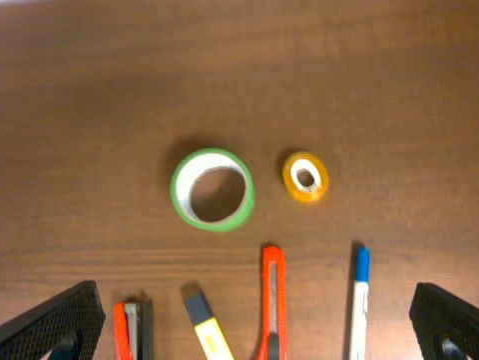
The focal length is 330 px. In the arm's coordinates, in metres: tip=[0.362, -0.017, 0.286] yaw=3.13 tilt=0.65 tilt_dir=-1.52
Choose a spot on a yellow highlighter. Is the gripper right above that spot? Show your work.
Yellow highlighter: at (203, 319)
Going straight down, the gripper lands at: (270, 263)
Offset right in the picture ≈ -0.074 m
Offset up in the picture ≈ -0.062 m
Picture right, in the arm's axes = (cos(yaw), sin(yaw)) = (cos(3.13), sin(3.13)) = (-1.000, 0.012)
Picture up, in the arm's axes = (-sin(yaw), cos(yaw)) = (-0.012, -1.000)
Move = offset right × picture right + offset up × picture up = -0.074 × (-1.000, 0.012) + (-0.062) × (-0.012, -1.000) = (0.075, 0.061) m
Goal = tip + move = (0.362, -0.017) + (0.075, 0.061) = (0.437, 0.044) m
Distance to move = √(0.075² + 0.061²) = 0.097 m
Lined up (within 0.02 m)? 0.097 ≥ 0.02, so no
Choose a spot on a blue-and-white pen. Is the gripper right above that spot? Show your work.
Blue-and-white pen: at (359, 298)
Going straight down, the gripper lands at: (270, 263)
Offset right in the picture ≈ 0.099 m
Offset up in the picture ≈ -0.037 m
Picture right, in the arm's axes = (cos(yaw), sin(yaw)) = (cos(3.13), sin(3.13)) = (-1.000, 0.012)
Picture up, in the arm's axes = (-sin(yaw), cos(yaw)) = (-0.012, -1.000)
Move = offset right × picture right + offset up × picture up = 0.099 × (-1.000, 0.012) + (-0.037) × (-0.012, -1.000) = (-0.099, 0.038) m
Goal = tip + move = (0.362, -0.017) + (-0.099, 0.038) = (0.263, 0.021) m
Distance to move = √((-0.099)² + 0.038²) = 0.106 m
Lined up (within 0.02 m)? 0.106 ≥ 0.02, so no
